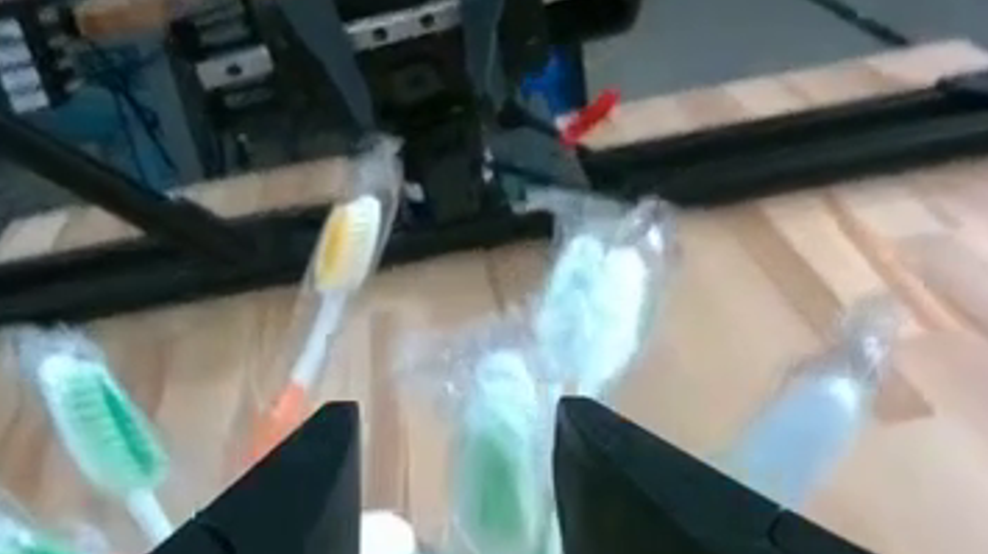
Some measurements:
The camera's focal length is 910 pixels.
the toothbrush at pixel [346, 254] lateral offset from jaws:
2 centimetres to the left.
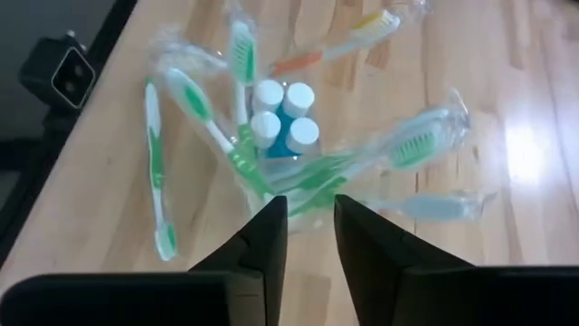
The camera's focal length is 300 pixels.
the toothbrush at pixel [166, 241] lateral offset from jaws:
12 centimetres to the left.
